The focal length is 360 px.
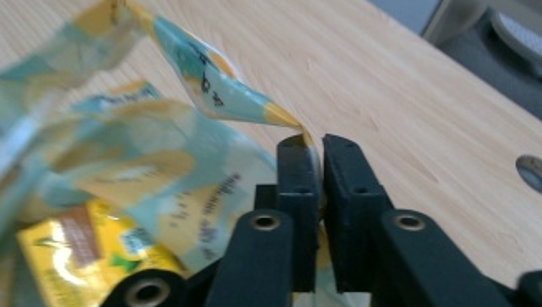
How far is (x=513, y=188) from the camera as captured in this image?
326mm

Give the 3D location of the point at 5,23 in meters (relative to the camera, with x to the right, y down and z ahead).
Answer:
(-0.253, -0.124, 0.345)

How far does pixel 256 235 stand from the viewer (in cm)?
6.7

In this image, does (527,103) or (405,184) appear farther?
(527,103)

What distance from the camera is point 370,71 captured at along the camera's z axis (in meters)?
0.40

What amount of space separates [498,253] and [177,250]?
0.873 feet

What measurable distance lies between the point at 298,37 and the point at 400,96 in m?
0.14

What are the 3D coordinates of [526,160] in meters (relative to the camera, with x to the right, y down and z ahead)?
(0.259, 0.008, 0.353)

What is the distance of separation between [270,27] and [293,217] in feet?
1.24

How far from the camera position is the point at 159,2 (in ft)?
1.34

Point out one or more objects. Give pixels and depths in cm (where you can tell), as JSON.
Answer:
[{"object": "cloth", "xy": [215, 93], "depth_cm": 12.8}, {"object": "carton", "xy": [91, 261]}]

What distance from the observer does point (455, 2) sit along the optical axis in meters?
1.31

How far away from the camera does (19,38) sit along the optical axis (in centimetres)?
33.6

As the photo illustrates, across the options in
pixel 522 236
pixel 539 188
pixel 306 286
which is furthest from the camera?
pixel 539 188

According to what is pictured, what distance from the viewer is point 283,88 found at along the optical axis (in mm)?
356

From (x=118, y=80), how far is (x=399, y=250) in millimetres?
320

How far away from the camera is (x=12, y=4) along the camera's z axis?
364 millimetres

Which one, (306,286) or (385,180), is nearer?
(306,286)
